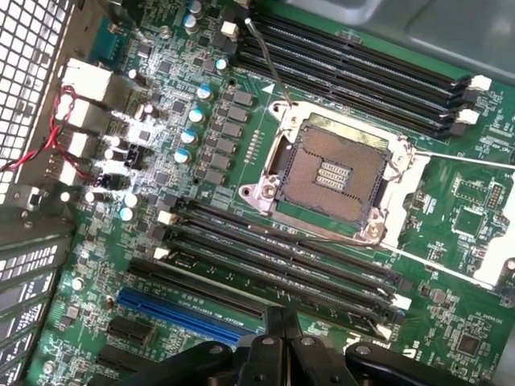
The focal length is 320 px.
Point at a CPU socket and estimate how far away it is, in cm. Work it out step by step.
Pixel: (342, 174)
Opposite edges: (268, 152), (403, 201)
Size in pixels = √((403 - 268)² + (201 - 152)²) = 144 px
Physical size ≈ 8.6 cm
Distance = focal length · physical size / size in pixels = 320 · 8.6 / 144 = 19.1 cm
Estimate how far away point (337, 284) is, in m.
0.20
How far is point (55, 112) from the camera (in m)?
0.17
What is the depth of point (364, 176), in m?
0.20
